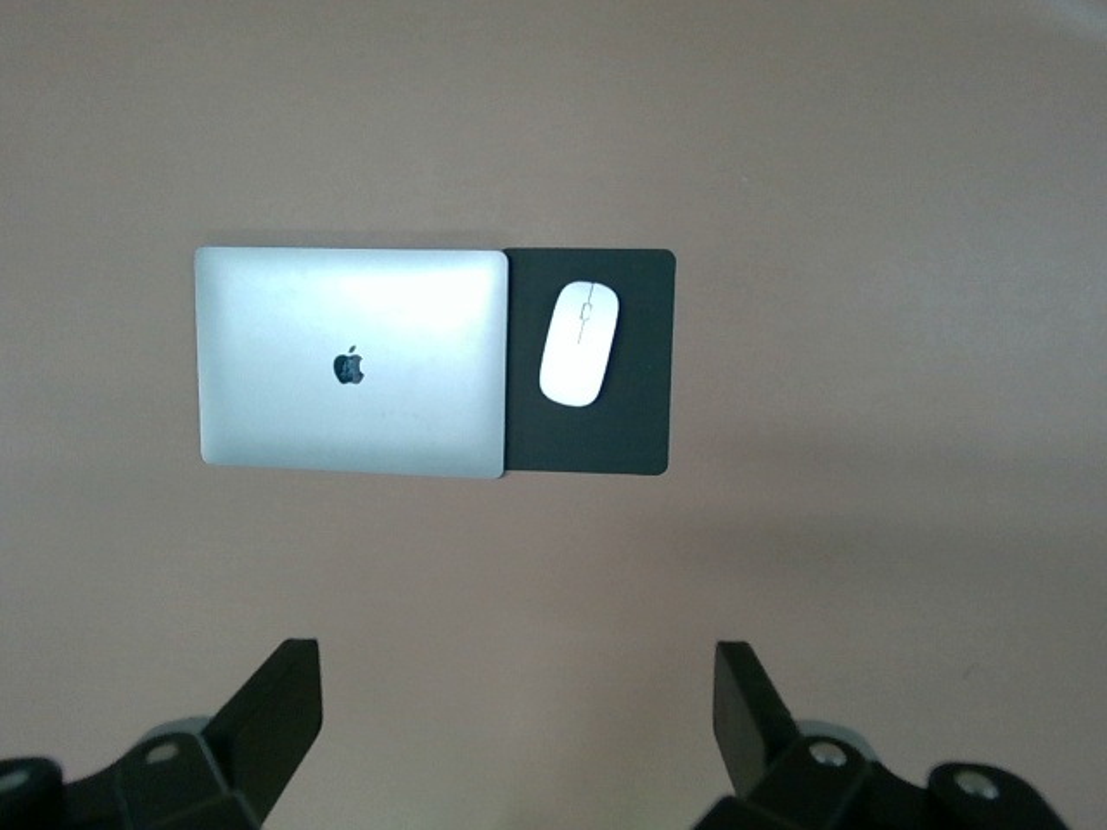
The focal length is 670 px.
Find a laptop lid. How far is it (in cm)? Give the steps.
Position in the image: (358, 362)
Opposite edges: (198, 359), (504, 364)
Apparent size = sqrt((504 - 198)^2 + (364 - 359)^2) = 306 px
Real size: about 30.3 cm
Distance = focal length * real size / apparent size = 670 * 30.3 / 306 = 66.3 cm
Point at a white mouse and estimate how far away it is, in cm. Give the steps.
Position in the image: (585, 312)
Opposite edges: (564, 403), (593, 282)
Apparent size = sqrt((593 - 564)^2 + (403 - 282)^2) = 124 px
Real size: about 11.4 cm
Distance = focal length * real size / apparent size = 670 * 11.4 / 124 = 61.6 cm
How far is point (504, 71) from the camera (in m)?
0.601
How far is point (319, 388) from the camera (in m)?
0.641
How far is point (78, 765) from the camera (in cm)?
71.8
